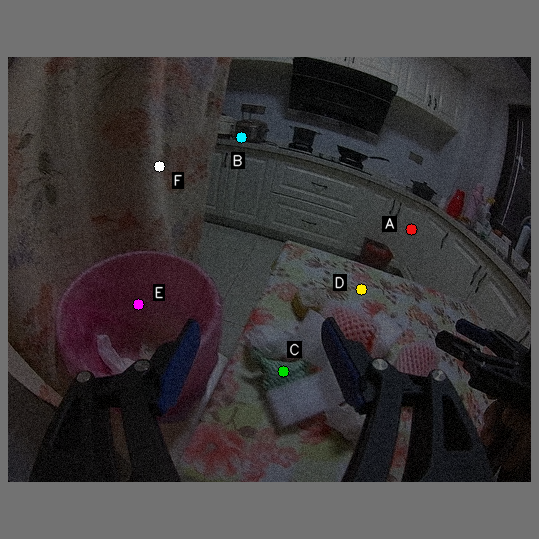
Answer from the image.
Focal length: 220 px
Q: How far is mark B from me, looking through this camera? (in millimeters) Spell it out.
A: one thousand six hundred twenty-one millimetres
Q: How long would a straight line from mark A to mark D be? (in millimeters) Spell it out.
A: one thousand five hundred twenty-eight millimetres
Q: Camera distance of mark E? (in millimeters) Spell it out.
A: three hundred sixty-five millimetres
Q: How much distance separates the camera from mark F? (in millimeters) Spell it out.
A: three hundred thirty-three millimetres
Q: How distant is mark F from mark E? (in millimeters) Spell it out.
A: two hundred sixty-five millimetres
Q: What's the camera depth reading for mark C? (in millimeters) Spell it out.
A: two hundred fifty-five millimetres
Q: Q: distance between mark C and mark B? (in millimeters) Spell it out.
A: one thousand eight hundred seventy-six millimetres
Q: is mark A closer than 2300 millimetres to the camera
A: yep
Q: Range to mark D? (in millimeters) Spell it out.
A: five hundred two millimetres
